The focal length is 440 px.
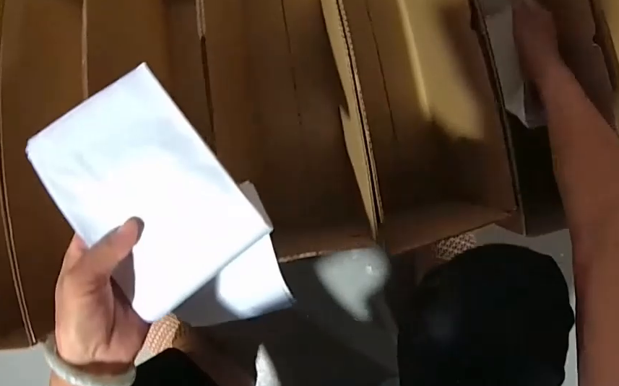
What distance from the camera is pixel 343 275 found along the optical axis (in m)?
0.72

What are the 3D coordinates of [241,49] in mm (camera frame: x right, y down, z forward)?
(-114, -239, 706)

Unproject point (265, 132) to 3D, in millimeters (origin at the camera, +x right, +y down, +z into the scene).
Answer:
(-73, -99, 717)

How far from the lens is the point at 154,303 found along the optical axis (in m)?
0.30

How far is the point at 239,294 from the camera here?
1.436 ft

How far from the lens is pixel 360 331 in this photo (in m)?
0.71

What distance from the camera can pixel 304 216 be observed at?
71.4 cm

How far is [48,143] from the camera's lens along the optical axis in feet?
0.95

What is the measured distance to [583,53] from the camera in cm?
41.7

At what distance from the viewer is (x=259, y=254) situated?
425mm

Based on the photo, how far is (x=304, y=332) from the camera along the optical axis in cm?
73.4

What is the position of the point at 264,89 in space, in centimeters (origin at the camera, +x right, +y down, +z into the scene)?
(-7.4, -17.1, 71.6)
